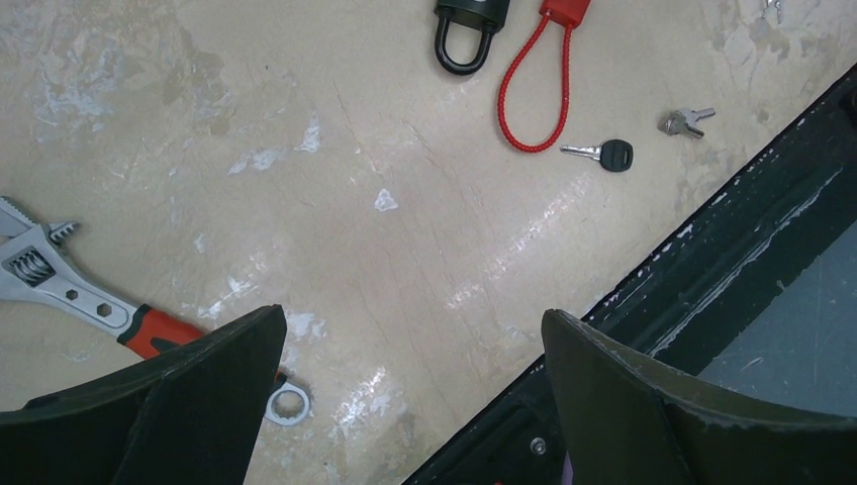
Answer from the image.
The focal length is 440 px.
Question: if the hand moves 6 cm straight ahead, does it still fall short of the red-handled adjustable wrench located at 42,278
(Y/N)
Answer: Y.

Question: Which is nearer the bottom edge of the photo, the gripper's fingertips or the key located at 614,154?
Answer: The gripper's fingertips are closer to the bottom edge than the key located at 614,154.

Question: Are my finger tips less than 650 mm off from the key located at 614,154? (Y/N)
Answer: Y.

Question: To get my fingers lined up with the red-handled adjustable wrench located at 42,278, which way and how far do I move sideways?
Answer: Maybe 24.2 cm left.

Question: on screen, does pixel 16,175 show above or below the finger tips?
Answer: Pixel 16,175 appears above the finger tips in the photo.

